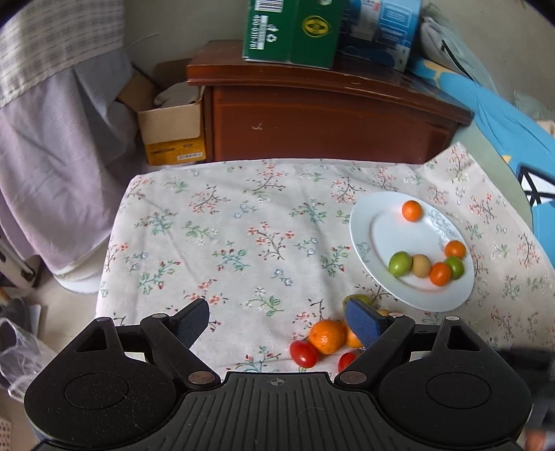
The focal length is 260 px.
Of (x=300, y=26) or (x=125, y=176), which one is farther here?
(x=125, y=176)

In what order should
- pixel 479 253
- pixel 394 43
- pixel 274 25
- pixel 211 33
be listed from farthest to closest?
pixel 211 33, pixel 394 43, pixel 479 253, pixel 274 25

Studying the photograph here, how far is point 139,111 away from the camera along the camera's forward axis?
40.4 centimetres

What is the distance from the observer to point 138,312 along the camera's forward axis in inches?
9.01

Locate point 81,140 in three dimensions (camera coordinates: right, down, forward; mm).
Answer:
(-339, -171, 326)

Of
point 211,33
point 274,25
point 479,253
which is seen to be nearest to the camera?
point 274,25

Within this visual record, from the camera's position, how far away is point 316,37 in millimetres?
248

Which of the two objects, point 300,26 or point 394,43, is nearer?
point 300,26

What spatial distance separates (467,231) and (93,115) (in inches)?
26.81

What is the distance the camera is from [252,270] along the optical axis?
28.3 centimetres

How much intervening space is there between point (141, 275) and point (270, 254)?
0.15 metres

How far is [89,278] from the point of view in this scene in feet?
1.72

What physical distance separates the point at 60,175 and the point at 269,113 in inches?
15.56

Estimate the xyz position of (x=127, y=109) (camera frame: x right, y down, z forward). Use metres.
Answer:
(-0.291, -0.253, 0.393)

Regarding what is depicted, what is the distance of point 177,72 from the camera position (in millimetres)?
578

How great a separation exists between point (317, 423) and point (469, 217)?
49.0cm

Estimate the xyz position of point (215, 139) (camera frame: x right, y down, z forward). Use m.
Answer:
(-0.095, -0.151, 0.361)

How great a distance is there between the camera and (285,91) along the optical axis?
31.1 centimetres

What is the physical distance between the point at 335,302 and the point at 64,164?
497 millimetres

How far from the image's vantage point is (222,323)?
0.24m

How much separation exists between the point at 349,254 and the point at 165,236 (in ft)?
0.75

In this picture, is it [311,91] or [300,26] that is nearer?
[300,26]

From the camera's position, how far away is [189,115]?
0.43 meters
